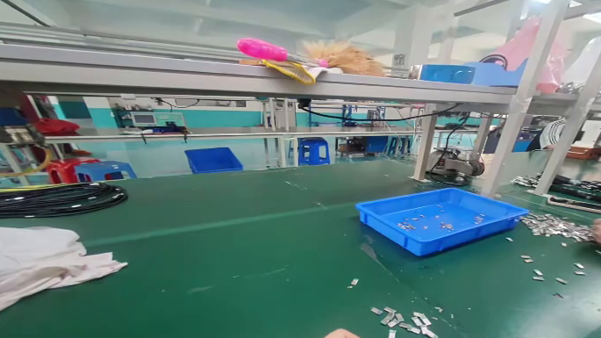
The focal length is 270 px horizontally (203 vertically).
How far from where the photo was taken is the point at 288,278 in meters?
0.453

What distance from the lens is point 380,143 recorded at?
4997mm

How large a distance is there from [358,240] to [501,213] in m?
0.420

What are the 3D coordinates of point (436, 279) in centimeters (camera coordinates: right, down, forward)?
(23.5, 25.5, 40.9)

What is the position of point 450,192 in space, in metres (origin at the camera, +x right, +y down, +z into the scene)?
(0.480, 0.098, 0.795)

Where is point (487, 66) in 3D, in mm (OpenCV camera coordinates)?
(525, -378, 745)

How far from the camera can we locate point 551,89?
716 mm

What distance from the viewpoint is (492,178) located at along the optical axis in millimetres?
749

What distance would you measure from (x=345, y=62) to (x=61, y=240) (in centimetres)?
67.9

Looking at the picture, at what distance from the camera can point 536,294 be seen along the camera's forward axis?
348 mm

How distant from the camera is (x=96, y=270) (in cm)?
49.8

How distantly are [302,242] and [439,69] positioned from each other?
2.087ft

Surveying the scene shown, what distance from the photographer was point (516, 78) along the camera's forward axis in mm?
684

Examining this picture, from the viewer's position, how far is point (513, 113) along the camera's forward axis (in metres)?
0.678

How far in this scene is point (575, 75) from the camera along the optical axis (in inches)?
32.14
